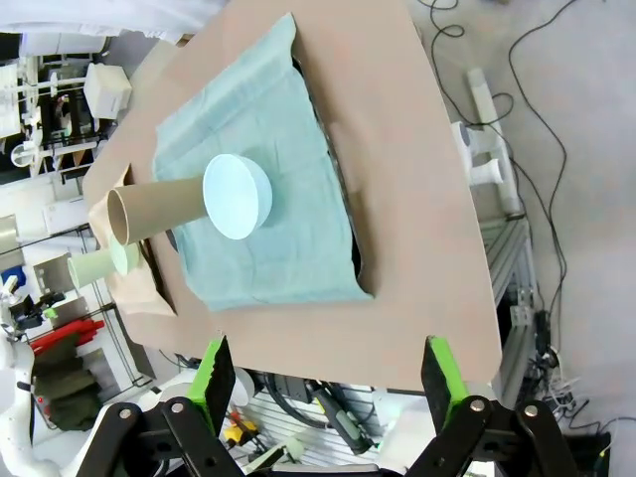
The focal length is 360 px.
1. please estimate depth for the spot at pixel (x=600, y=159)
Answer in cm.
about 85.0 cm
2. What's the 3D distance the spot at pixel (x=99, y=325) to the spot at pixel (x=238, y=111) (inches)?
about 168.9 in
